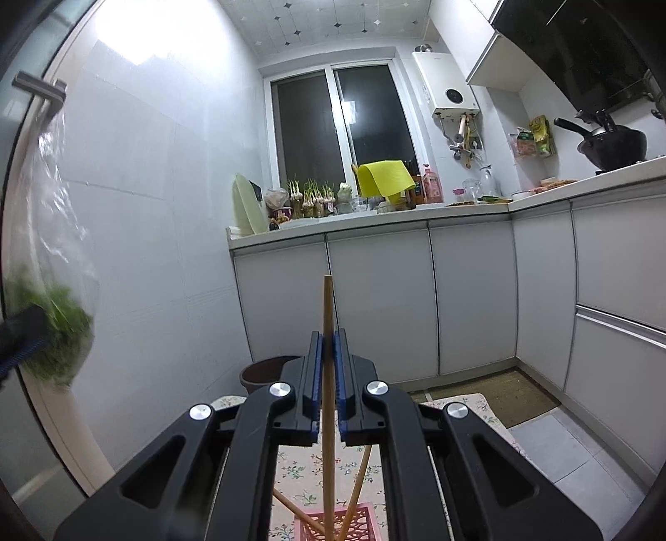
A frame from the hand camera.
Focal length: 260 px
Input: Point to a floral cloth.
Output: (300, 466)
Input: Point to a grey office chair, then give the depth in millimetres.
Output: not in frame
